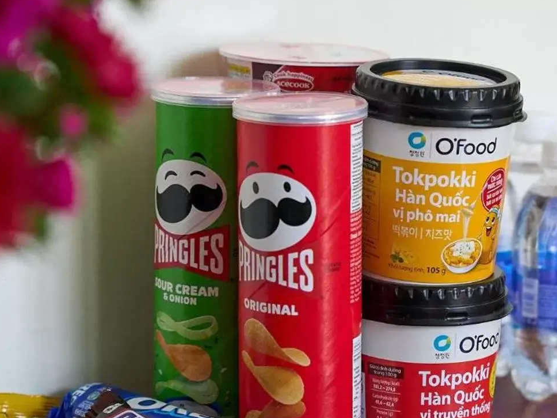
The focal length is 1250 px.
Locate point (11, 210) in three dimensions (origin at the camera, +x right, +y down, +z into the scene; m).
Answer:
(-0.08, 0.00, 0.37)

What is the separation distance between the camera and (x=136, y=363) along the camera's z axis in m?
1.01

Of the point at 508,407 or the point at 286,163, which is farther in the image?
the point at 508,407

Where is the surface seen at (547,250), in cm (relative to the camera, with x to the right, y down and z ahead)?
(24, 4, 111)

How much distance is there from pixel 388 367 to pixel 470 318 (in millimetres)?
68

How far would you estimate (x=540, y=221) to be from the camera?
1115 mm

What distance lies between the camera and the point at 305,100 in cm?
83

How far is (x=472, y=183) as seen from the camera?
33.6 inches

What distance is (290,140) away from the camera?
79cm

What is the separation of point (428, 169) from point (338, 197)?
0.08 m

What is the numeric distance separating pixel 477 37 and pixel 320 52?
29 cm

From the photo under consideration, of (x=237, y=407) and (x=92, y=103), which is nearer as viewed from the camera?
(x=92, y=103)

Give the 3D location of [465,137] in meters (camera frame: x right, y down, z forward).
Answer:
(0.13, -0.05, 0.84)

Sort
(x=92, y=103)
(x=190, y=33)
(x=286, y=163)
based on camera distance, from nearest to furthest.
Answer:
(x=92, y=103), (x=286, y=163), (x=190, y=33)

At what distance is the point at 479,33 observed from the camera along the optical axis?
122 cm

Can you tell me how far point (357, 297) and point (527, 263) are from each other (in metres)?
0.33

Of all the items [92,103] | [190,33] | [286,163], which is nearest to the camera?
[92,103]

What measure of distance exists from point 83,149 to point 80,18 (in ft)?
0.15

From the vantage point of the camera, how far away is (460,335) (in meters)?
0.87

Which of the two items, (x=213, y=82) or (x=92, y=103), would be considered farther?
(x=213, y=82)

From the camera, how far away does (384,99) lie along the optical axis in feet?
2.79

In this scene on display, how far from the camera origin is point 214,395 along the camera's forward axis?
2.94ft

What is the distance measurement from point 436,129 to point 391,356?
0.16 metres
